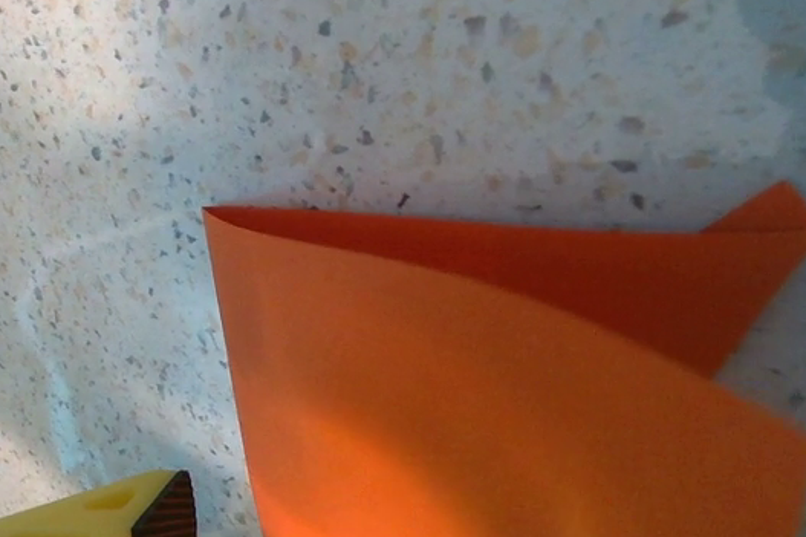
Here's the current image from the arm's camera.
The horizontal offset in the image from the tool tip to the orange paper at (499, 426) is 0.02 metres right.
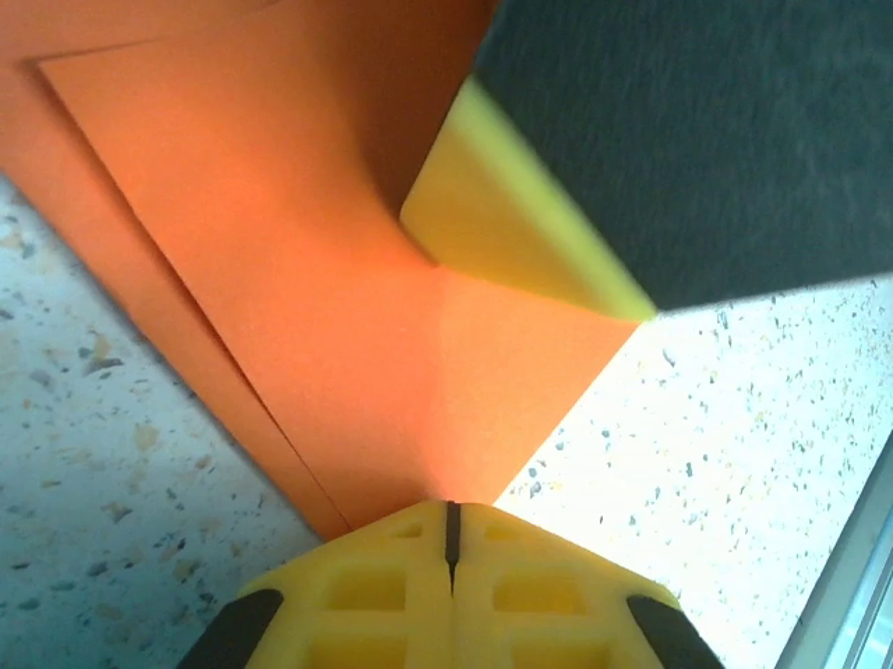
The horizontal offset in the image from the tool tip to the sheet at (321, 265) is 0.02 metres left.
